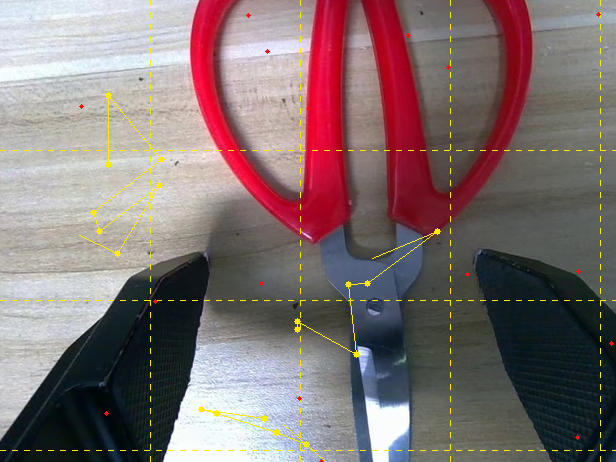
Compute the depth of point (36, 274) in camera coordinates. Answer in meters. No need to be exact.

Around 0.11 m.

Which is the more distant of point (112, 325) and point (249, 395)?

I think point (249, 395).

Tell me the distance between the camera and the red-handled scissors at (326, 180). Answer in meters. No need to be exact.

Roughly 0.10 m.

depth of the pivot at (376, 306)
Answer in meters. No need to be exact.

I'd say 0.10 m.

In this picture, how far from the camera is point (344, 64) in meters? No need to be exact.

Close to 0.11 m.

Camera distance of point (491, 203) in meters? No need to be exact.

0.11 m from the camera.

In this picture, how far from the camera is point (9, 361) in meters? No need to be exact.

Its depth is about 0.11 m.

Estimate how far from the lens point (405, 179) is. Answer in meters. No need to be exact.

The camera is 0.10 m from point (405, 179).

